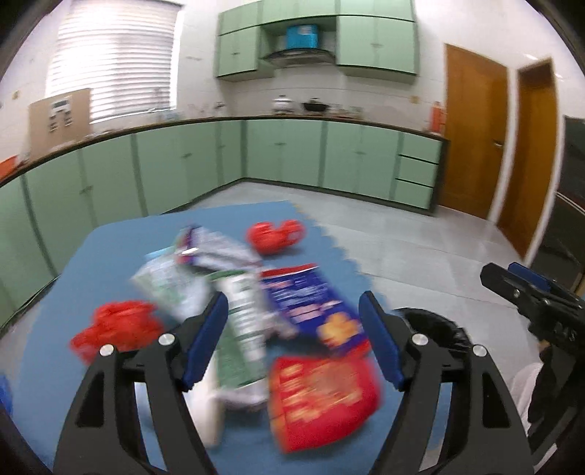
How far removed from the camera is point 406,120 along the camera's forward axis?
205.4 cm

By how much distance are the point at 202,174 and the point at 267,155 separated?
77.5 centimetres

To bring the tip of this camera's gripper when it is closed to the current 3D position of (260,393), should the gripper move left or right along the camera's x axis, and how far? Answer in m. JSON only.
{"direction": "left", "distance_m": 0.024}

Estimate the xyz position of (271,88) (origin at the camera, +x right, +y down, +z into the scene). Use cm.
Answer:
(-31.2, -199.4, 245.9)

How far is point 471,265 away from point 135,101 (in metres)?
3.129

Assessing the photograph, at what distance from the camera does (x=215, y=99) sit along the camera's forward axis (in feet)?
7.706

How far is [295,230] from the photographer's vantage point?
359 mm

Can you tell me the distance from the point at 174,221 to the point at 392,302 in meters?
0.948

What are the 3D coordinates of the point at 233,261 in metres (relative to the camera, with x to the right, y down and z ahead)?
(-0.076, 0.027, 0.268)

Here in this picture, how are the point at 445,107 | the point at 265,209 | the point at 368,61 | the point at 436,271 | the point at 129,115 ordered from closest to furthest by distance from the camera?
the point at 265,209 → the point at 436,271 → the point at 129,115 → the point at 368,61 → the point at 445,107

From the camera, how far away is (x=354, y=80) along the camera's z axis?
2.056 meters

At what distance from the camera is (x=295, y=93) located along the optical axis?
2387mm

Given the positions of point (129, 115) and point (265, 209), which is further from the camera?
point (129, 115)

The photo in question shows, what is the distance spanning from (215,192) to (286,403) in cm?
234.6

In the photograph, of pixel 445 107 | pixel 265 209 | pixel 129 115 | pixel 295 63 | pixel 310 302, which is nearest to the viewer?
pixel 310 302

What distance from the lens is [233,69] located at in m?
2.081

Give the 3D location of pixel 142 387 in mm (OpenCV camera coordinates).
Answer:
(-146, 141, 141)

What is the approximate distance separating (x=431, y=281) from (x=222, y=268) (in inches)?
47.72

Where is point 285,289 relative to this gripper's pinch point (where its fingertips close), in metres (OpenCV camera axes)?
(-0.010, 0.017, 0.100)

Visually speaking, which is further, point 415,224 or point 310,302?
point 415,224

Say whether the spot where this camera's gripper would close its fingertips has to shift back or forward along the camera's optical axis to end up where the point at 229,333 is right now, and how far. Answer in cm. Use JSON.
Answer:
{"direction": "forward", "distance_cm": 3.7}

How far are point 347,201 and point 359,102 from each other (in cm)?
123.5

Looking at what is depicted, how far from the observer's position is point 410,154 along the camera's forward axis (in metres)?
1.753

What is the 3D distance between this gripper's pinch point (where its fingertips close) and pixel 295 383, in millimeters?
77

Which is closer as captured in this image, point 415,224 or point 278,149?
point 415,224

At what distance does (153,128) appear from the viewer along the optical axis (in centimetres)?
127.5

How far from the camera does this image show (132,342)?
0.161 meters
